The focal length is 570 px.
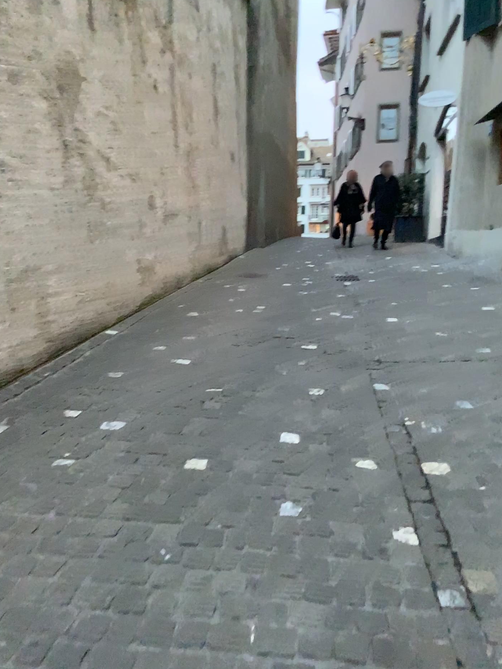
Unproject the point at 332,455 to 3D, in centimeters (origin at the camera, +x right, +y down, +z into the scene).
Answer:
(37, 55, 261)

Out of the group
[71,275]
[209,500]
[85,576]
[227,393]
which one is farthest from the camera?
[71,275]

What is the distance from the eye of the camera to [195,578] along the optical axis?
1761 mm

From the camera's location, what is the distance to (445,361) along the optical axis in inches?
156

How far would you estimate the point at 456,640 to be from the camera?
5.11 feet

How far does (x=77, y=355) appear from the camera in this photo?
3946 mm

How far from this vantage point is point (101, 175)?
4.35 metres

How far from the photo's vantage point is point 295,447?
268 centimetres

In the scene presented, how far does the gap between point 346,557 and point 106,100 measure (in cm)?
391

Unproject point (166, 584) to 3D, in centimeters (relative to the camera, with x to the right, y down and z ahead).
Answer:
(-26, 76, 173)

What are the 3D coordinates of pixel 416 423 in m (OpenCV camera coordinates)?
(0.86, 0.46, 2.97)

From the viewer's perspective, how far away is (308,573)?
179 cm

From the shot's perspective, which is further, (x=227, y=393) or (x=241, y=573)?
(x=227, y=393)

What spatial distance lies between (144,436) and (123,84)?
3.30 metres

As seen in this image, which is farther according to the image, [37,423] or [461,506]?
[37,423]

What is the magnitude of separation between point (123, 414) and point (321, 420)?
104 centimetres

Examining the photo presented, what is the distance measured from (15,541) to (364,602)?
45.4 inches

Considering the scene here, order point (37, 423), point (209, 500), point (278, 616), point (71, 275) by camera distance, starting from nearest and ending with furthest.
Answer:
point (278, 616) → point (209, 500) → point (37, 423) → point (71, 275)

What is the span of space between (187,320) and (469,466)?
9.69 feet

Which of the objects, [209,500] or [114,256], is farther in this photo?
[114,256]

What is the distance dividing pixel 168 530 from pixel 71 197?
2.69 metres

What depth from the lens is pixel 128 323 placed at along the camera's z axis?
4.83m

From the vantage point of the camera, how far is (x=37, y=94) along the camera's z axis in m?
3.46
